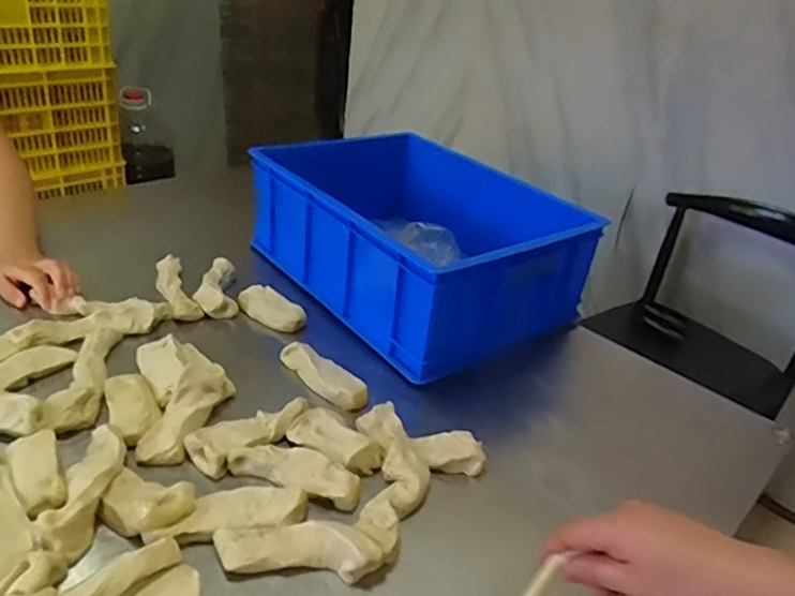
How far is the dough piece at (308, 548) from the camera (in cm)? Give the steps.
Edge pixels: (212, 539), (383, 555)
Real size ≈ 15.6 cm
Apparent size = √((383 - 212)² + (555 - 539)²) = 172 px
Focal length ≈ 620 px
Depth = focal length · real size / apparent size = 620 · 15.6 / 172 = 56.2 cm
